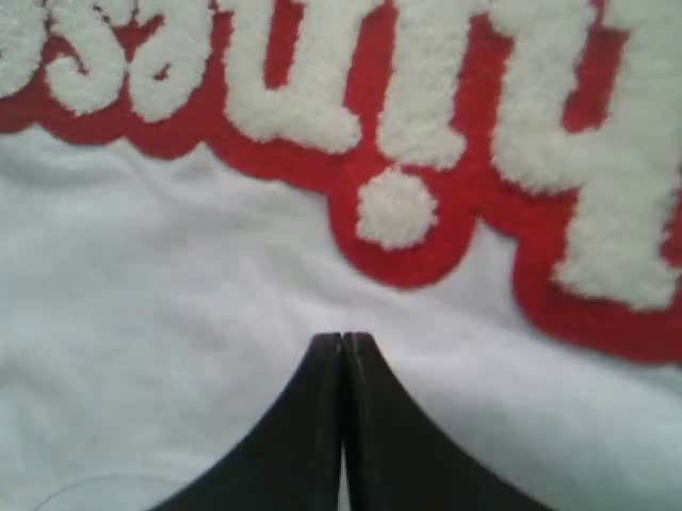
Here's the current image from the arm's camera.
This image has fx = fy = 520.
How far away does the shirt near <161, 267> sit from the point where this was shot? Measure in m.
0.159 m
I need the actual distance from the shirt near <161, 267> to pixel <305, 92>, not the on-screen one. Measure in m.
0.069 m
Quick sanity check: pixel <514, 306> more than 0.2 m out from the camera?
No
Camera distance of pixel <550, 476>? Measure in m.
0.112 m
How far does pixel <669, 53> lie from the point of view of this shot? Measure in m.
0.103 m
